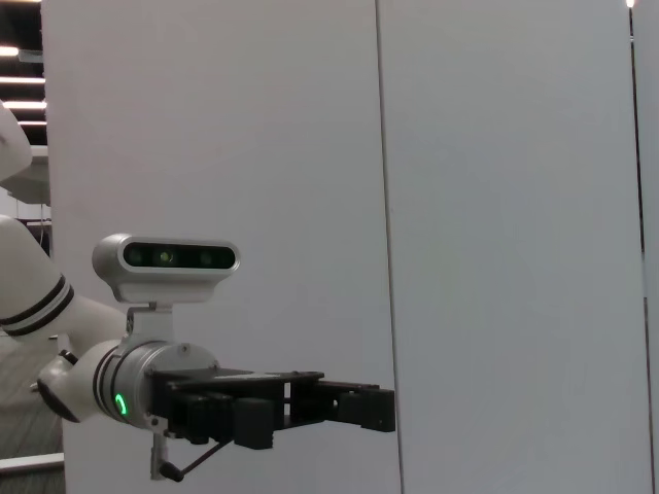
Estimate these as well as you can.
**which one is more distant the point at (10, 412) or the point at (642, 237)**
the point at (10, 412)

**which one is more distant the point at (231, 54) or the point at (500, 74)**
the point at (500, 74)

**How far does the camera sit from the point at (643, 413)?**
39.3 inches

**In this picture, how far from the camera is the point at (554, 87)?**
37.2 inches

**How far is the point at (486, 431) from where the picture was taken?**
35.7 inches

